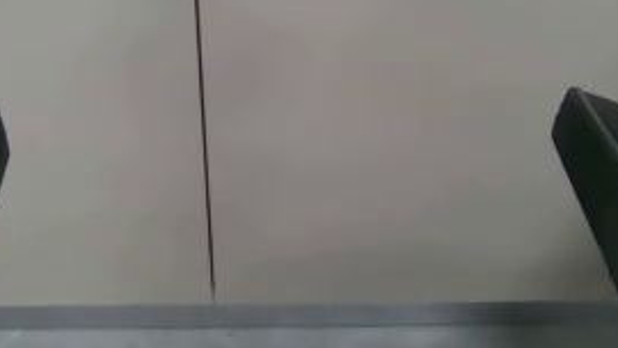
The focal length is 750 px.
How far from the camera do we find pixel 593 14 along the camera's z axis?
0.561 meters

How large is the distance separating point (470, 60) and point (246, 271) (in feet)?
0.948

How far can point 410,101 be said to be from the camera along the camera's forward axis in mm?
596

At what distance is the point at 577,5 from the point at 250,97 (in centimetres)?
24.6

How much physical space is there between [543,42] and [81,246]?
0.426m

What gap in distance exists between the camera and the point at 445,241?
713 millimetres

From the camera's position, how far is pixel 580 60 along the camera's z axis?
0.589 metres

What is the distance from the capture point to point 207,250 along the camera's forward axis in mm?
691

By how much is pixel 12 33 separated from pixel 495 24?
13.70 inches

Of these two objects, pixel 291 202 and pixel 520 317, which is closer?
pixel 291 202

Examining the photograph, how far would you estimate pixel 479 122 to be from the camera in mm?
618

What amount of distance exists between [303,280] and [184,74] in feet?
0.876

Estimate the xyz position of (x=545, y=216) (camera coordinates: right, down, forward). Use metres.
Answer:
(0.210, 0.037, 0.704)

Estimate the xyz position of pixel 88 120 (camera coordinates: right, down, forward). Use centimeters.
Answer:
(-17.5, -4.3, 57.1)

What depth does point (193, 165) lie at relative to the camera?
0.617 meters

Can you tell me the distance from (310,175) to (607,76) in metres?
0.244

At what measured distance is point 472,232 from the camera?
70.9 centimetres

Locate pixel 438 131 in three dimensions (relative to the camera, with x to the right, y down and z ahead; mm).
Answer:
(102, -36, 621)

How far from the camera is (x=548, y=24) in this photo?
0.562 m
